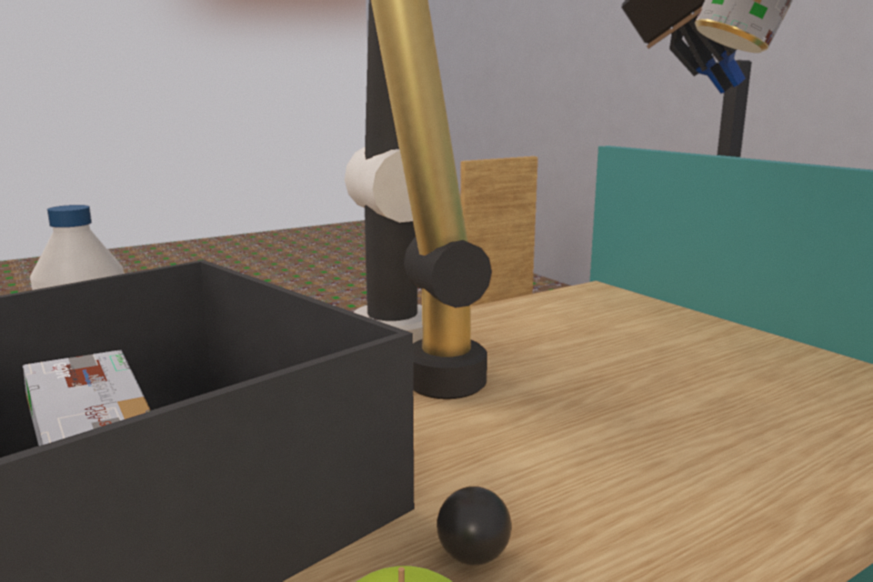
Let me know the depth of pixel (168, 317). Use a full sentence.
In camera coordinates, pixel (168, 317) has a depth of 58.2 centimeters.

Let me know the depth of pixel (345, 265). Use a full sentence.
In camera coordinates, pixel (345, 265) has a depth of 423.8 centimeters.

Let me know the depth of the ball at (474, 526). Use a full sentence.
In camera coordinates, the ball at (474, 526) has a depth of 38.3 centimeters.

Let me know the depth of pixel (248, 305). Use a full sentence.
In camera coordinates, pixel (248, 305) has a depth of 54.7 centimeters.

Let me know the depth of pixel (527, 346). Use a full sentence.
In camera coordinates, pixel (527, 346) has a depth of 74.0 centimeters.

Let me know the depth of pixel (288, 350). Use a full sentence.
In camera coordinates, pixel (288, 350) has a depth of 51.8 centimeters.

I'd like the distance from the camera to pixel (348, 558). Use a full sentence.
Pixel (348, 558) is at a depth of 40.8 centimeters.

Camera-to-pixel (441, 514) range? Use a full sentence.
Pixel (441, 514) has a depth from the camera of 39.7 centimeters.

